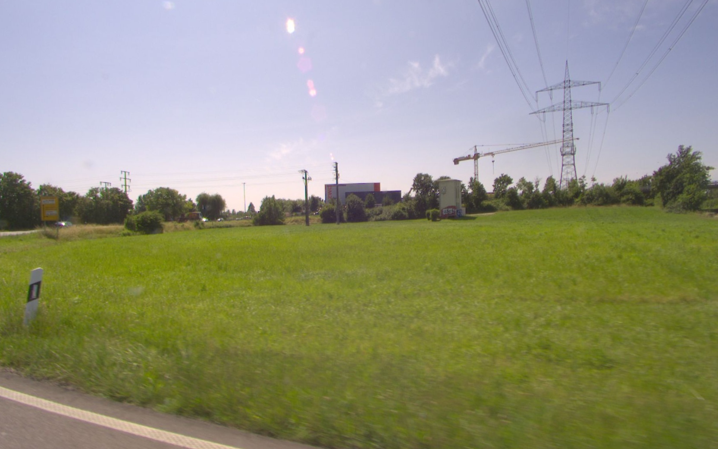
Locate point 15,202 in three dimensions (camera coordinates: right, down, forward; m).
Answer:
(-53.32, -3.29, 64.43)

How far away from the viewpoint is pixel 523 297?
10.3 meters

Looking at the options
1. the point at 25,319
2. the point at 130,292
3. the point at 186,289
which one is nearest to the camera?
the point at 25,319

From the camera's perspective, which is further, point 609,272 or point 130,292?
point 609,272

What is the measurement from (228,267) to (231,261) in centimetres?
307

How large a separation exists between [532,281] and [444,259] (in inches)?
279

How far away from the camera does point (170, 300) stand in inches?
412

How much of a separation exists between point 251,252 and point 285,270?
388 inches

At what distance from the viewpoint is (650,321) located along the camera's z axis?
795cm

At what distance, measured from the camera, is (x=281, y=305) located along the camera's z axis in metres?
9.90

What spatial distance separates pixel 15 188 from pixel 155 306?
72.2 meters

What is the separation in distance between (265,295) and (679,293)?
33.8 feet

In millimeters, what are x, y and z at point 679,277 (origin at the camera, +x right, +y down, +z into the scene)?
(9579, 1531, 12882)

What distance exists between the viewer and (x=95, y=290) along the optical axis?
39.5ft

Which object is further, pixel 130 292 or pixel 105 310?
pixel 130 292

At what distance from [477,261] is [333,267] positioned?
629 cm

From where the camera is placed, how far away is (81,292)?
11419 millimetres

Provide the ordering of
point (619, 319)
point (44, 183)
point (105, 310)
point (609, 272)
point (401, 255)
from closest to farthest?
point (619, 319), point (105, 310), point (609, 272), point (401, 255), point (44, 183)

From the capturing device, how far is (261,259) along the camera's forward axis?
21883mm

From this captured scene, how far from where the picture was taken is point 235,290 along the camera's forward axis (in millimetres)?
11632

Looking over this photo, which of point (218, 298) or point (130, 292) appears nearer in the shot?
point (218, 298)

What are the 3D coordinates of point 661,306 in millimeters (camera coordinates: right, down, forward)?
(6385, 1673, 9072)

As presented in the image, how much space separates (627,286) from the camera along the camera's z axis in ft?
36.7
